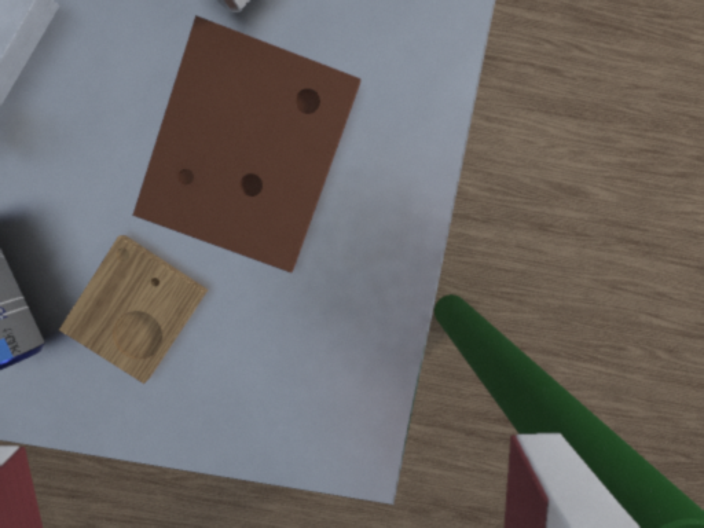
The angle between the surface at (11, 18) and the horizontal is 0 degrees.
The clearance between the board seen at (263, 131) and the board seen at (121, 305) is 2 centimeters.
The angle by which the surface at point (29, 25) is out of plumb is 1 degree.
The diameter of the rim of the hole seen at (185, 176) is 1 centimeter.
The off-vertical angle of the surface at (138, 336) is 90 degrees.
